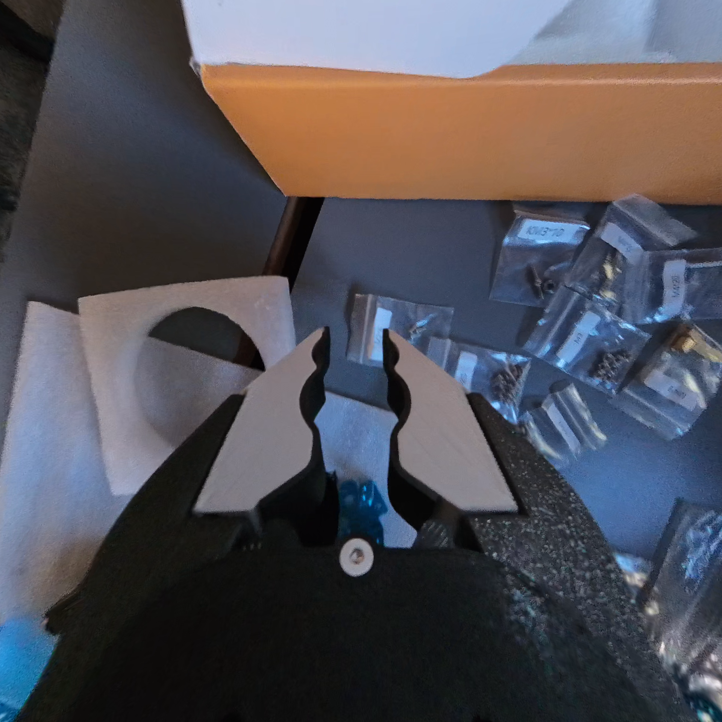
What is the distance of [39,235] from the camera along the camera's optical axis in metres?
0.186

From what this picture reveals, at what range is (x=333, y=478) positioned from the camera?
0.613ft

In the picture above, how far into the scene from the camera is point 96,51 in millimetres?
173

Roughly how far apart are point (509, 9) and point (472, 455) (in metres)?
0.104

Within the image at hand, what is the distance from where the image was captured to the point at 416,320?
0.179 metres

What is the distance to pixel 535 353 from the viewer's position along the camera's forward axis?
0.582 ft

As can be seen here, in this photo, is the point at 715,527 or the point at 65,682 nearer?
the point at 65,682

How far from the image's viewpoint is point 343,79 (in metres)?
0.090

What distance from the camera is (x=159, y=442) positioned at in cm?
18.5

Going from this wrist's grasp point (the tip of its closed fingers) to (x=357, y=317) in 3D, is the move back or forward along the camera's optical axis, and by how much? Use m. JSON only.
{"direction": "forward", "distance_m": 0.027}

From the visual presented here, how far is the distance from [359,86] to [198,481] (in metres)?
0.118

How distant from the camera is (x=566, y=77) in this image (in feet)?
0.286

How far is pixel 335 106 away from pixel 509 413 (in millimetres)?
172

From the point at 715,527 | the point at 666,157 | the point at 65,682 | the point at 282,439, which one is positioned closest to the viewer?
the point at 65,682

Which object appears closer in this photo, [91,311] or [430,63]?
[430,63]

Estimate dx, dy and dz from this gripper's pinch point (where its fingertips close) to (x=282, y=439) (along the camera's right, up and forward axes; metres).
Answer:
(-0.020, -0.035, -0.075)

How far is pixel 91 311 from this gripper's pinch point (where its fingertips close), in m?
0.152

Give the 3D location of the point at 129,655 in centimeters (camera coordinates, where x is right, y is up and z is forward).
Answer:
(-3.1, -4.0, 4.1)

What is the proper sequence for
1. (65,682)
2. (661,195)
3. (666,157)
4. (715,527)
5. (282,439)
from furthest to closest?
(715,527) > (661,195) > (666,157) > (282,439) > (65,682)

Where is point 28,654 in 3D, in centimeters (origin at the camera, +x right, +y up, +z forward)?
(-23.5, -20.7, 21.4)

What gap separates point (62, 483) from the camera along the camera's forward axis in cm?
19.9

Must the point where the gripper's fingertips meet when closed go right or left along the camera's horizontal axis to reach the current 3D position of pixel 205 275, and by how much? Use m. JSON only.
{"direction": "left", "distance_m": 0.095}

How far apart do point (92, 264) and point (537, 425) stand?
0.289 meters

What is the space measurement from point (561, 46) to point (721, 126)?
0.061 metres

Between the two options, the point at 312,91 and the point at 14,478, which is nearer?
the point at 312,91

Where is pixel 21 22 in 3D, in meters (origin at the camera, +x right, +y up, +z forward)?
(-0.912, 0.911, 0.815)

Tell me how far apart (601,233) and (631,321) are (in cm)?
5.3
